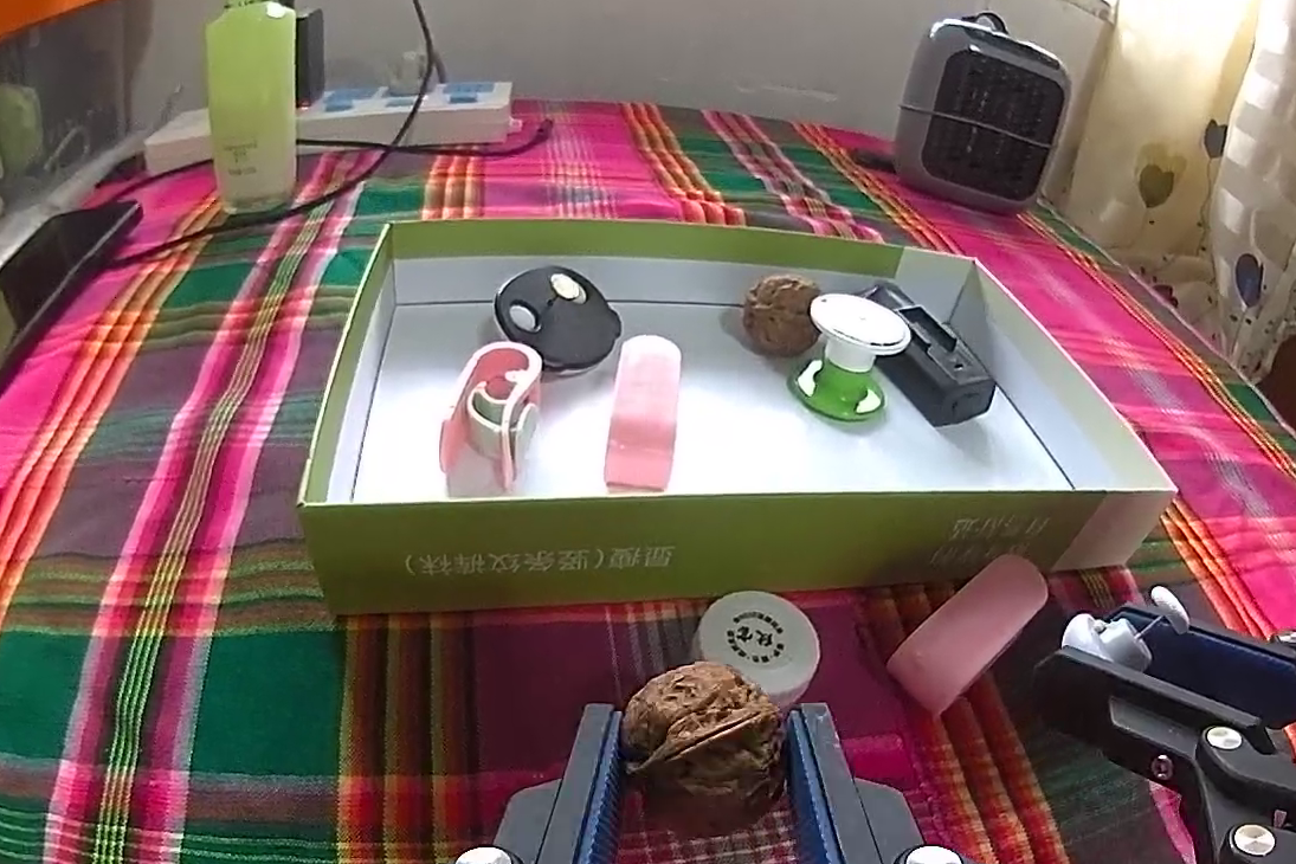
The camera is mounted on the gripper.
- Along a one-metre shelf, which could you line up fewer of, end to end: the grey heater or the walnut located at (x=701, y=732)?
= the grey heater
- If you ran a tape measure from the lens to each object, which of the walnut or the grey heater would give the larger reading?
= the grey heater
- On a crowded shelf, which would be harder to squeeze into a gap, the walnut or the grey heater?
= the grey heater
- If the photo were rotated a quarter turn counterclockwise, would the grey heater end up nearer the bottom or top?
= top
- If both were identical tools, which would look smaller to this wrist camera, the grey heater or the walnut?
= the grey heater
- Discarding the one that sits lower in the picture, which of the walnut or the grey heater is kept?
= the grey heater
